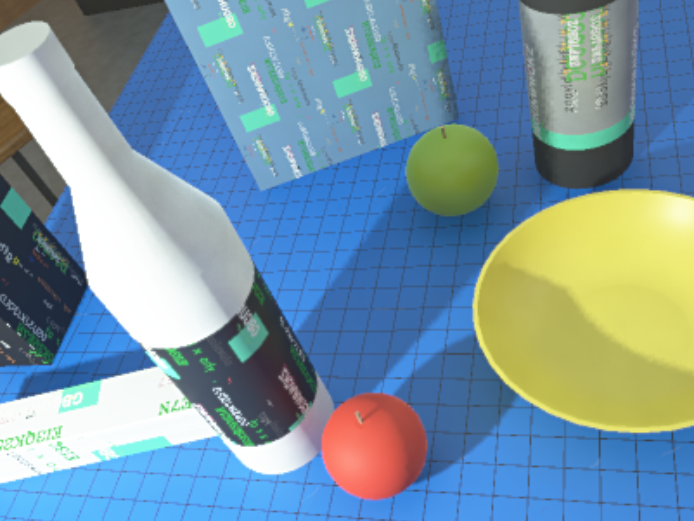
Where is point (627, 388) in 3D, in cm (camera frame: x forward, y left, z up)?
(43.7, -17.3, -7.9)

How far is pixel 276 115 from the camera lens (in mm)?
618

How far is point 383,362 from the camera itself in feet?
1.658

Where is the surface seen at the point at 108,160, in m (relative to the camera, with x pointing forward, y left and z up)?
(0.310, 0.102, 0.042)

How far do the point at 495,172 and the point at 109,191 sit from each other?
12.61 inches

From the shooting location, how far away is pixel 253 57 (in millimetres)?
579

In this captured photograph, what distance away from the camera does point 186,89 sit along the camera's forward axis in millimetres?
830

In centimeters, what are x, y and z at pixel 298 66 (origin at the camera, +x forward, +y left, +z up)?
(59.2, 3.9, 15.6)

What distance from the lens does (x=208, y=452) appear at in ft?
1.627

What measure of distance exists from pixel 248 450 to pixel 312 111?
1.000 ft

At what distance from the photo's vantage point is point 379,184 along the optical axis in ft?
2.072

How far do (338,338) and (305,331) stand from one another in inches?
1.13

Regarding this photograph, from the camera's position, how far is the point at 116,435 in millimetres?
492

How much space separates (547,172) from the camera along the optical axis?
57.0 cm

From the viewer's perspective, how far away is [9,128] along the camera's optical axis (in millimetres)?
1662
